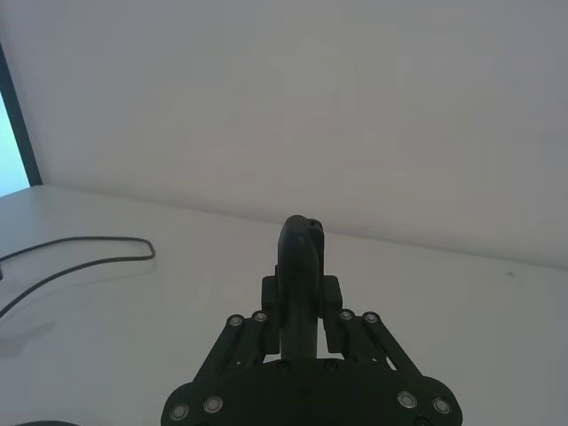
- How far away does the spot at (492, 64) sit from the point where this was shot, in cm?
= 43.8
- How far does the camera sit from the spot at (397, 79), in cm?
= 47.9
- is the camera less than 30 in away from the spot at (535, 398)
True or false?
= true
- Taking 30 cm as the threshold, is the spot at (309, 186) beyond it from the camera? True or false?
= true
